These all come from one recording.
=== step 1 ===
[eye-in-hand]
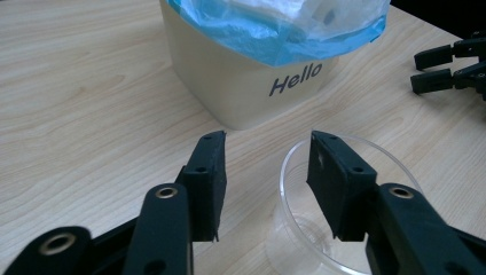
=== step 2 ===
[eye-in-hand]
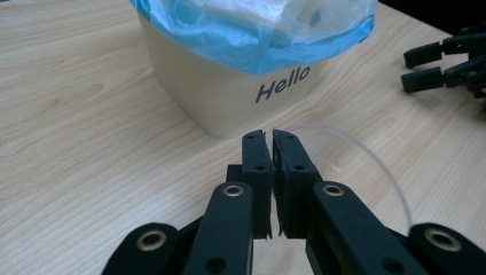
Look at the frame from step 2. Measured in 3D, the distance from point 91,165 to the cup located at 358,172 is 0.235 m.
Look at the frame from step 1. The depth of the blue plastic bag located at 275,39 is 0.139 m.
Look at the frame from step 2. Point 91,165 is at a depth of 0.208 m.
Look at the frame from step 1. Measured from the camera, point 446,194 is 0.230 m away.
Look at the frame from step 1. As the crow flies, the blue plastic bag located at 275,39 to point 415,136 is 0.223 m.
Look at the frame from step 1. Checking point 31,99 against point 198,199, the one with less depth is point 198,199.
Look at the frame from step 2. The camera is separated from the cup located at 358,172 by 0.232 m.
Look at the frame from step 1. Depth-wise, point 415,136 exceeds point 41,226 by 0.094 m.
